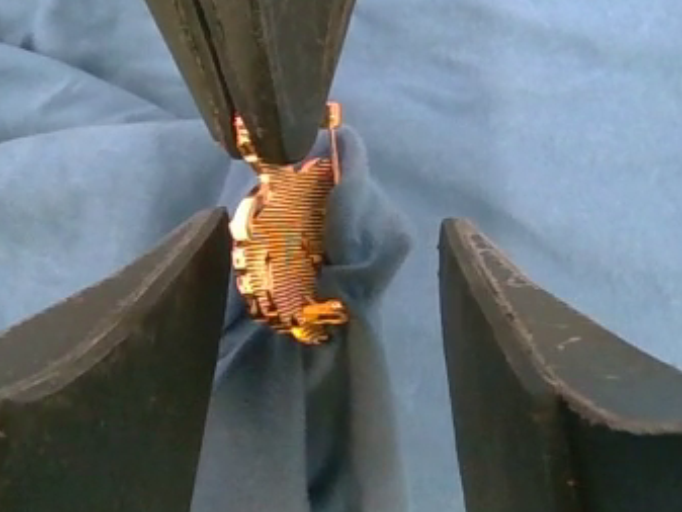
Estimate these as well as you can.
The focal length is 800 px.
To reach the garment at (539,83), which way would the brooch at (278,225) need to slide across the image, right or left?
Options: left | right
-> right
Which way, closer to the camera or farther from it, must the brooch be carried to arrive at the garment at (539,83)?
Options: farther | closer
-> farther
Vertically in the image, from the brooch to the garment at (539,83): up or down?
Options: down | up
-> up
